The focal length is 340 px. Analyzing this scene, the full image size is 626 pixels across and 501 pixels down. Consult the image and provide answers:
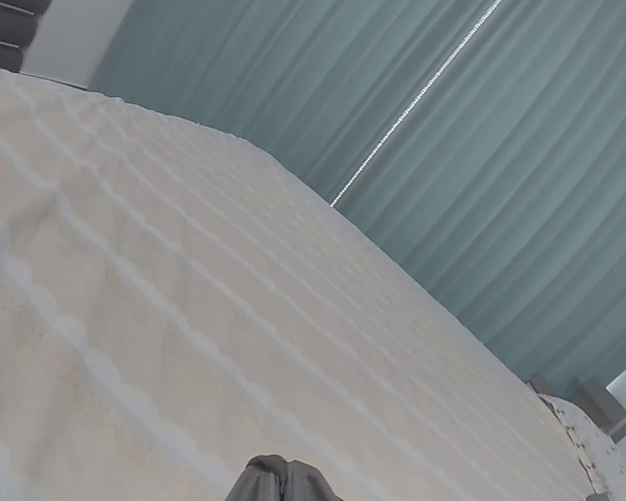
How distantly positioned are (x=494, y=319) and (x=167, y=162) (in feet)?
5.163

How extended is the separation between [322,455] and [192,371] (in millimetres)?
110

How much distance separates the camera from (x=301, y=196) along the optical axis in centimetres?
95.9

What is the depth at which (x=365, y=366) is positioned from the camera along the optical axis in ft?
1.210

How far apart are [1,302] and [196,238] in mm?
222

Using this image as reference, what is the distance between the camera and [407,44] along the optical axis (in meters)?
1.413

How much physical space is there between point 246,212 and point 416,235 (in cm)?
115.4

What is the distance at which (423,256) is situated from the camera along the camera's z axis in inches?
60.63

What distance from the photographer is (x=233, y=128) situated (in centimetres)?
164.5

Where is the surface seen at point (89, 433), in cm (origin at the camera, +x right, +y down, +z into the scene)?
(-10.5, 8.4, 12.4)

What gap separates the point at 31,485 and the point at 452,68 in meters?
1.737

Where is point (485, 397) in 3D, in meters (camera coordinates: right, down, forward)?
(0.351, 0.283, 0.603)

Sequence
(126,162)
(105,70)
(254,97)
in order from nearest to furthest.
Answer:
(126,162), (254,97), (105,70)

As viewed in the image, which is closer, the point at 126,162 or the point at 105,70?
the point at 126,162

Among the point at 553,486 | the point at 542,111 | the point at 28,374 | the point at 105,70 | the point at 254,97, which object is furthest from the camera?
the point at 105,70

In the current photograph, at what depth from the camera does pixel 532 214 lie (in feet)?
4.620

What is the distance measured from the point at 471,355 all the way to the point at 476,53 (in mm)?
1289

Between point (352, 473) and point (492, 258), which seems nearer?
point (352, 473)

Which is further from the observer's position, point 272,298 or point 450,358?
point 450,358

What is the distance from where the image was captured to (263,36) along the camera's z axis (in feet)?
5.045

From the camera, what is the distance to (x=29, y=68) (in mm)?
1412

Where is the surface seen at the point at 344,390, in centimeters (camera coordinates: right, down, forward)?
(3.1, 13.0, 30.0)

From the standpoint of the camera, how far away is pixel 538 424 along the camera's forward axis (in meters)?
0.780
